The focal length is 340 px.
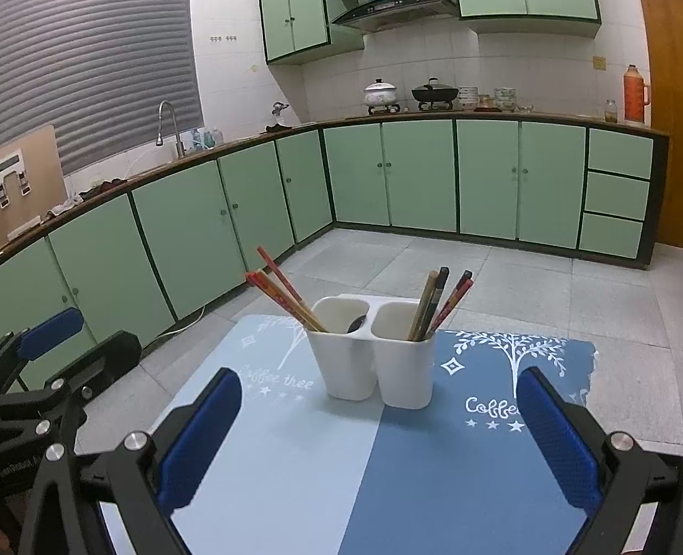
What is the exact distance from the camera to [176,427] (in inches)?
3.16

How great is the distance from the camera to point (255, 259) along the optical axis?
1905 mm

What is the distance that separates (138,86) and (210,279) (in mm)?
1331

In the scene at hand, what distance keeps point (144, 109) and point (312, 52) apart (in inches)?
51.08

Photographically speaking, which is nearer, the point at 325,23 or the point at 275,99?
the point at 325,23

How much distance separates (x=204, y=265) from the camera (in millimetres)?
1648

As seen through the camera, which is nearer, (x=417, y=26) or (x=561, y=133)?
(x=561, y=133)

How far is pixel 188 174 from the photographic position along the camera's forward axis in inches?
57.52

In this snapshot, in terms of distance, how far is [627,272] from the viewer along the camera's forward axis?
1.35 metres

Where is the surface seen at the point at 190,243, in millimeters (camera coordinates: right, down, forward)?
(-761, -167, 1561)

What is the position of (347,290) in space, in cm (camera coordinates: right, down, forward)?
(2.9, 6.7, 169.8)

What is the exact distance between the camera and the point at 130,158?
164.7 centimetres

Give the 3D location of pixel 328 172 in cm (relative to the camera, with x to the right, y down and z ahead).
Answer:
(-10.6, -74.9, 233.0)

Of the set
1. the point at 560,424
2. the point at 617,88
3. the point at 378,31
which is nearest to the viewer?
the point at 560,424

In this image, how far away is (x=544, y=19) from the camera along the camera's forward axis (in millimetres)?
1142

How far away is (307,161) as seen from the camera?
2.16m

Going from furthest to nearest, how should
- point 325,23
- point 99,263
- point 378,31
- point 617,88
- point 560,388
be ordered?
point 378,31, point 325,23, point 617,88, point 99,263, point 560,388

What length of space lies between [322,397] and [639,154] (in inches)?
71.10

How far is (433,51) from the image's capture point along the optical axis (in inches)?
76.14

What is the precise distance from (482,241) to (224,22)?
8.037 feet

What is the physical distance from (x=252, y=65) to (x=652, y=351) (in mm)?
3061

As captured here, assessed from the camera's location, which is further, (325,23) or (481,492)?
(325,23)

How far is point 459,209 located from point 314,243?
101.6 cm
